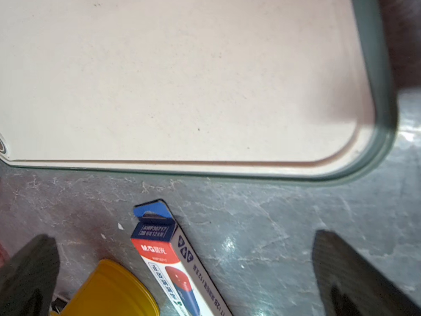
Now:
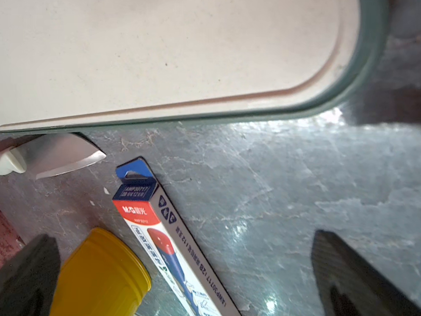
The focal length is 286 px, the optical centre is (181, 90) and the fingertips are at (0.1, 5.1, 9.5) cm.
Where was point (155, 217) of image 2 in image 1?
[175, 257]
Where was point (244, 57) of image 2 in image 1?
[272, 133]
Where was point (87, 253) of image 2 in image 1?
[96, 286]
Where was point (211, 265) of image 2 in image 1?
[224, 300]
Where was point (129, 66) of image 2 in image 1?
[161, 126]
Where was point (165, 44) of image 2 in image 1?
[199, 113]
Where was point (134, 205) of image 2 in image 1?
[153, 244]
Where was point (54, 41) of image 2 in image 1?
[86, 97]
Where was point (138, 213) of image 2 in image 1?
[157, 252]
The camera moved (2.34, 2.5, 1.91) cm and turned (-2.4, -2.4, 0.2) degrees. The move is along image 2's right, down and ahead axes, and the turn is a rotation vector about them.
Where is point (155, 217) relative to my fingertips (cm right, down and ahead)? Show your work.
Same point in image 1: (175, 257)
Lens distortion: small
Corrected for the turn = (175, 257) rotated by (2.4, 2.4, -0.2) degrees = (188, 241)
Disparity in x = 188 − 155 = 33 px
Pixels from centre = 188 − 181 = 7 px
Depth = (focal length × move right − pixels from centre × move ahead) ÷ disparity = (286 × 2.34 − 7 × 1.91) ÷ 33 = (669.24 − 13.37) ÷ 33 = 655.87 ÷ 33 = 19.9 cm
Right of the camera ≈ -1.8 cm
Down from the camera ≈ 8.3 cm
Offset = (right, down, depth) − fingertips = (-1.8, 8.3, 19.9) − (0.1, 5.1, 9.5) = (-1.9, 3.2, 10.4) cm
Would closing now pinch that exact spot? no
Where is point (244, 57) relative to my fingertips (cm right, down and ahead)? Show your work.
Same point in image 1: (272, 133)
Lens distortion: small, but non-square pixels can throw off triangulation
Depth by eye ≈ 11.3 cm
Right of the camera = (x − centre x) × depth ÷ focal length = (244 − 181) × 11.3 ÷ 286 = 2.5 cm
Down from the camera = (y − centre y) × depth ÷ focal length = (57 − 90) × 11.3 ÷ 286 = -1.3 cm
Offset = (right, down, depth) − fingertips = (2.5, -1.3, 11.3) − (0.1, 5.1, 9.5) = (2.4, -6.4, 1.8) cm
Would closing now pinch that exact spot? no
